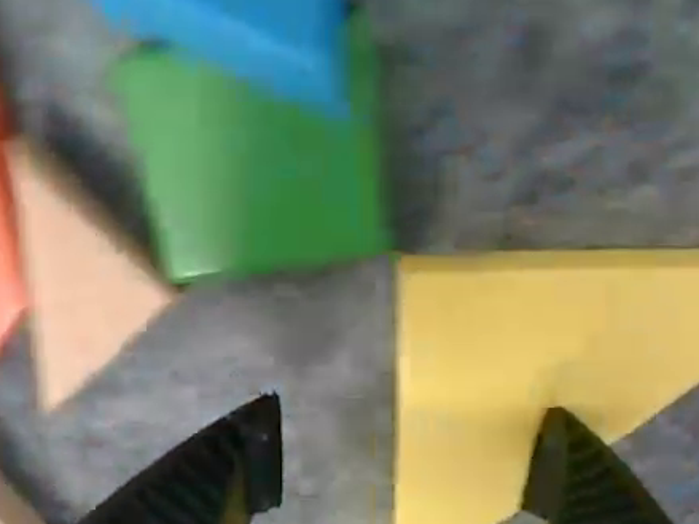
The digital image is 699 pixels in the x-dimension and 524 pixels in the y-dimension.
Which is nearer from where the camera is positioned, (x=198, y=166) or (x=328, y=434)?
(x=198, y=166)

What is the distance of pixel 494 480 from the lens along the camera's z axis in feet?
0.414

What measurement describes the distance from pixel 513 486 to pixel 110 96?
9.2 cm

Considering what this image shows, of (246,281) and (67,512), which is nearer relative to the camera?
(246,281)

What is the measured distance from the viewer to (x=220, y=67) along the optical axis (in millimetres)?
97

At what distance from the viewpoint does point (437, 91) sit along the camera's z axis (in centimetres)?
10.0

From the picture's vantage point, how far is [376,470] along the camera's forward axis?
0.414 ft

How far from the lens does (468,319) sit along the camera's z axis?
0.371 ft

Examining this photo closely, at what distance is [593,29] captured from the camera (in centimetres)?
9.7

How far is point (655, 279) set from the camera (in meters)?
0.110

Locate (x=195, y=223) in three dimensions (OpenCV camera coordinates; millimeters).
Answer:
(-23, -6, 106)

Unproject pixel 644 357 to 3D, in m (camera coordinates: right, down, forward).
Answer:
(0.047, 0.015, 0.116)

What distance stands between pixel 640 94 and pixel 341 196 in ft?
0.140

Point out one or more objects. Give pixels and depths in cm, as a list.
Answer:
- yellow triangle (562,340): 11.4 cm

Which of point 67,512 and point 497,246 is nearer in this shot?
point 497,246

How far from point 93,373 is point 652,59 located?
0.097 metres

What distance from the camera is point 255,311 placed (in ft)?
0.376
